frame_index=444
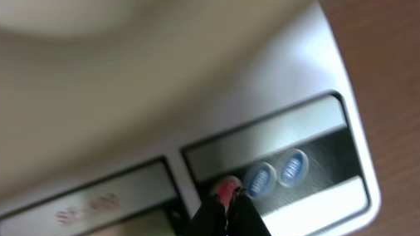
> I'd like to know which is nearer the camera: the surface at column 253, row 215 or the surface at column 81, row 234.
The surface at column 253, row 215
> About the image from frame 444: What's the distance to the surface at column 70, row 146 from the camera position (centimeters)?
10.0 cm
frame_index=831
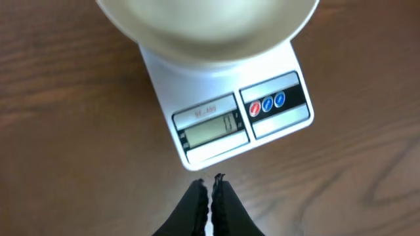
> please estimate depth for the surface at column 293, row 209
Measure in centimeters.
23.6 cm
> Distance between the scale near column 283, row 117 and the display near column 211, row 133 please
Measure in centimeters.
7.9 cm
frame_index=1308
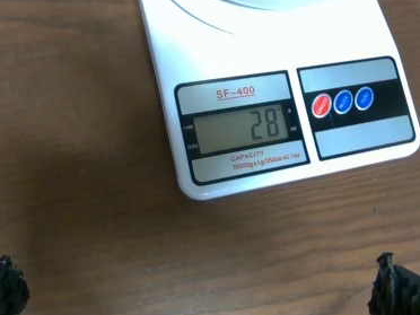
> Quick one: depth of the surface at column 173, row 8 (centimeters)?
20.9 cm
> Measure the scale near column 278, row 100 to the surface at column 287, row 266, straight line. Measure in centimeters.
9.2 cm
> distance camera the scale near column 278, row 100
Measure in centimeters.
20.9 cm
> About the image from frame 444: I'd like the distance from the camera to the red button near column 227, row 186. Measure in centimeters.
10.5 cm
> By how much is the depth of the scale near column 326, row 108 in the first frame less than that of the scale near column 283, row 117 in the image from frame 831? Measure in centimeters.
12.2 cm
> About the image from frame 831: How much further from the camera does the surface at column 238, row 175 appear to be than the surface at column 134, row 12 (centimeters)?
4.7 cm
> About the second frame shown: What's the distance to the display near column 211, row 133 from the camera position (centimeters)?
21.7 cm
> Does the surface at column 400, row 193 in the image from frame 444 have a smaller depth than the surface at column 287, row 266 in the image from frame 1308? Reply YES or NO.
YES
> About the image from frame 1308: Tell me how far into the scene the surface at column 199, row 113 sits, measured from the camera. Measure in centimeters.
19.7 cm
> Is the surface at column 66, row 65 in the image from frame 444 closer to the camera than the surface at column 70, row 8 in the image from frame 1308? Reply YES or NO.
YES
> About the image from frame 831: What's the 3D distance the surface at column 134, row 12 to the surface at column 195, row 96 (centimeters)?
9.3 cm
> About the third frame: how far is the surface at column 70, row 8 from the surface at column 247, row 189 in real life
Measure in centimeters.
15.3 cm
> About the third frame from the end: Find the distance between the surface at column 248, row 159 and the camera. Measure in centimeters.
10.6 cm
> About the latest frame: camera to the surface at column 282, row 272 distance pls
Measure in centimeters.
20.0 cm
